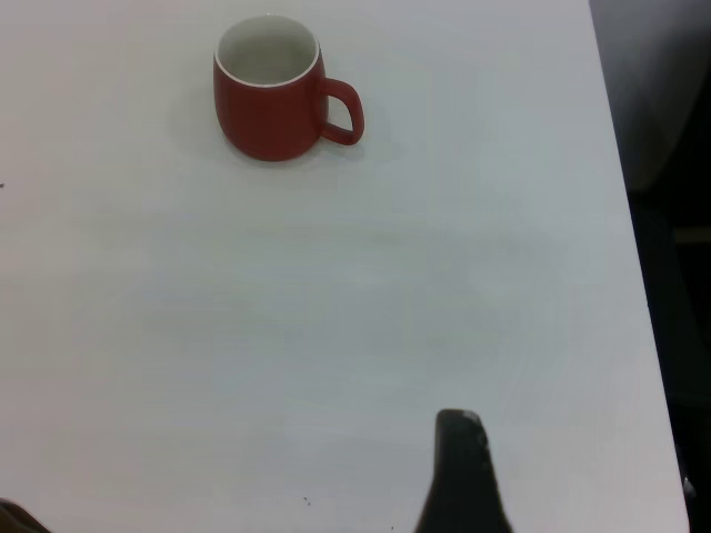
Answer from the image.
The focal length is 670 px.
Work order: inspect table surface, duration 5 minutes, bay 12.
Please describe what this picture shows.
The picture shows a red mug with a pale interior standing on a white surface, with dark parts, probably of a gripper, visible at the lower edge.
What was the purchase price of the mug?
The photo cannot show that.
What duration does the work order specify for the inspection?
5 minutes.
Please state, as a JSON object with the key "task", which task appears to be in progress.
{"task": "unclear; possibly reaching for or having just placed a mug"}
Say which is more distant from the camera: the red cup near (271, 89) or the spot at pixel (172, 109).
the spot at pixel (172, 109)
Depth reading at the spot at pixel (349, 62)?
649 mm
Would you say the spot at pixel (181, 37) sits under 1000 mm away from the camera?
yes
Where along the depth axis is the spot at pixel (419, 268), counting from the camera?
541 mm
